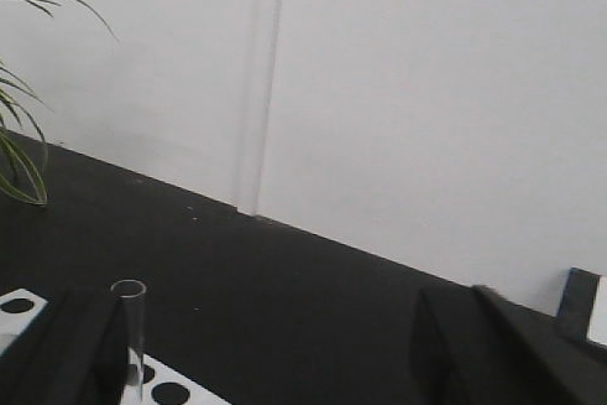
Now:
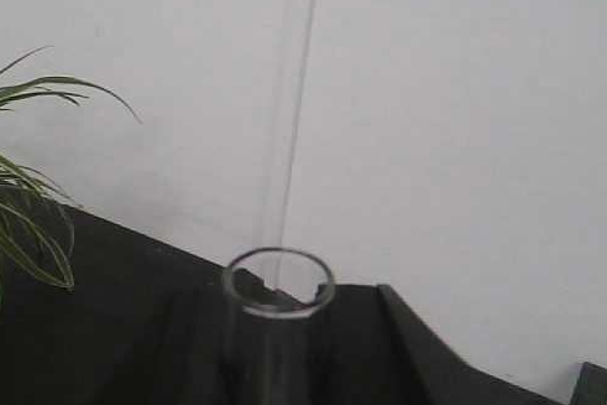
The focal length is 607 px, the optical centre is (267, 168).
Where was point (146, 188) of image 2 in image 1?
[126, 119]
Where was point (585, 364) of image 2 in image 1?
[572, 270]
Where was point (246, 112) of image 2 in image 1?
[226, 29]
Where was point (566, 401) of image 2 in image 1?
[555, 309]
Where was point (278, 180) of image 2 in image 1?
[259, 99]
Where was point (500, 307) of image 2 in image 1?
[483, 217]
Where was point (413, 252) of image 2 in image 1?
[395, 164]
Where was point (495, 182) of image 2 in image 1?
[478, 83]
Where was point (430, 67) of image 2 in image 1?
out of view
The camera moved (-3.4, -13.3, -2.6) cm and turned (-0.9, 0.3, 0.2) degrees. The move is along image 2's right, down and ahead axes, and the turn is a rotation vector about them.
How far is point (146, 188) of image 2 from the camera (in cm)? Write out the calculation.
Same point in image 1: (126, 119)
Lens distortion: small
Corrected for the turn = (126, 119) rotated by (0.9, -0.3, -0.2) degrees = (122, 110)
Parallax in y = 110 - 188 = -78 px
Pixels from centre = 110 - 168 = -58 px
Depth = (focal length * move down - pixels from centre * move ahead) / parallax = (607 * (-13.3) - (-58) * (-2.6)) / (-78) = (-8073.1 - 150.8) / (-78) = -8223.9 / (-78) = 105.4 cm
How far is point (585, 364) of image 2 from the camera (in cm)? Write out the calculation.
Same point in image 1: (572, 270)
Lens distortion: small
Corrected for the turn = (572, 270) rotated by (0.9, -0.3, -0.2) degrees = (568, 259)
Parallax in y = 259 - 364 = -105 px
Pixels from centre = 259 - 168 = 91 px
Depth = (focal length * move down - pixels from centre * move ahead) / parallax = (607 * (-13.3) - 91 * (-2.6)) / (-105) = (-8073.1 - (-236.6)) / (-105) = -7836.5 / (-105) = 74.6 cm
